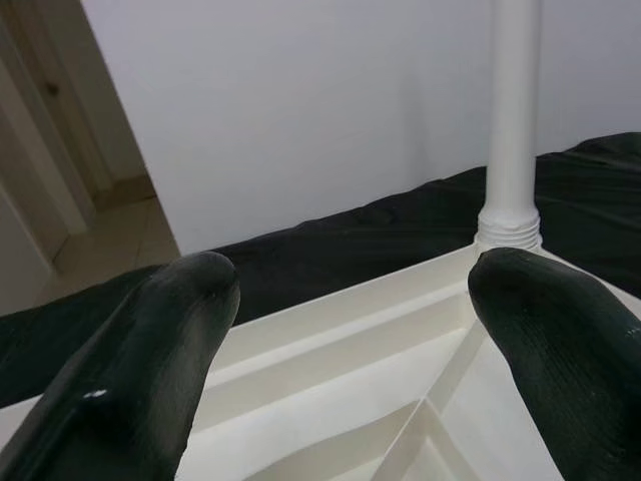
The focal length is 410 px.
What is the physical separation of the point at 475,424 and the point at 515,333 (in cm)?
22.3

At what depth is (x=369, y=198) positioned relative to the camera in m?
0.575

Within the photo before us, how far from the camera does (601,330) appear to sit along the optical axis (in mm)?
64

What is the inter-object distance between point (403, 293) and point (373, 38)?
0.327m

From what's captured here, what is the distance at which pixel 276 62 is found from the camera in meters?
0.485

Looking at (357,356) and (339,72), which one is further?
(339,72)

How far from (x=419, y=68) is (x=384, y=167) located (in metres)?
0.134

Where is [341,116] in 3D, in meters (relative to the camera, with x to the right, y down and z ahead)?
(0.021, -0.157, 0.526)

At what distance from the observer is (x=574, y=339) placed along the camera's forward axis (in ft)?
0.220

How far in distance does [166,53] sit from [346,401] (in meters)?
0.405

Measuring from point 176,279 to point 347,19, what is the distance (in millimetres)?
493

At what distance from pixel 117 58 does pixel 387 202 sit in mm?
358

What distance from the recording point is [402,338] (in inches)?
12.92

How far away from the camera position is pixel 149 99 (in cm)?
46.4

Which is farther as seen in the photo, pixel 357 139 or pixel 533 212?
pixel 357 139

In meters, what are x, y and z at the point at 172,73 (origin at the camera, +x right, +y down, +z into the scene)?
(-0.172, -0.186, 0.460)

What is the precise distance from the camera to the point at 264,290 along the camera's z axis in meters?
0.434

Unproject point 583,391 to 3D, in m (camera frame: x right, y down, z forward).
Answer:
(0.042, 0.025, 0.065)

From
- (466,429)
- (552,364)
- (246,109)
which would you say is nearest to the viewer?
(552,364)

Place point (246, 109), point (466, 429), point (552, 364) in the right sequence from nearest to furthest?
point (552, 364)
point (466, 429)
point (246, 109)

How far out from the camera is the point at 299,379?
0.315m

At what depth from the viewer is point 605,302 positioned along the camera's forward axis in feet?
0.222

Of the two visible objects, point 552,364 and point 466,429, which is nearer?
point 552,364
